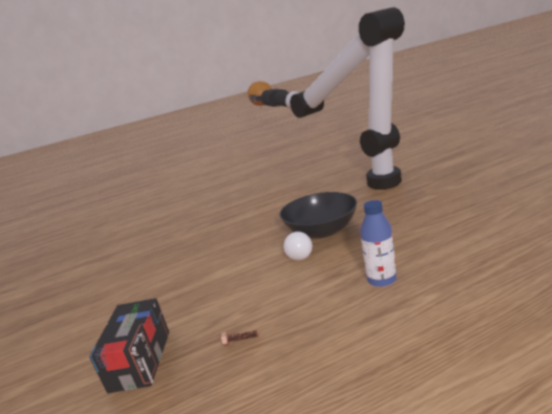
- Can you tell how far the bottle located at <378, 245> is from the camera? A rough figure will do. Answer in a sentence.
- The depth is 29 inches.
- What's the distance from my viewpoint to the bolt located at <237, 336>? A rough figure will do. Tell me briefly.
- Maybe 28 inches.
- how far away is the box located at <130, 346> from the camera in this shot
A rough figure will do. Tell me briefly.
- Estimated at 25 inches.
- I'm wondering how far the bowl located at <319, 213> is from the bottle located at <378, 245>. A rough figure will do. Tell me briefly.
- Roughly 13 inches in a straight line.
